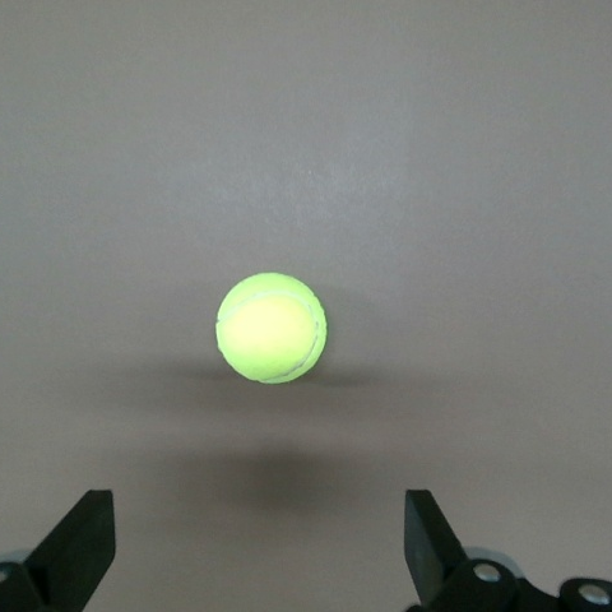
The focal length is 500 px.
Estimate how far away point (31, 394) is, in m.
0.33
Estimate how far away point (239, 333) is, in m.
0.28
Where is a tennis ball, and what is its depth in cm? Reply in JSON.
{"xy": [272, 328], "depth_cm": 27.9}
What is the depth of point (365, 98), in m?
0.32
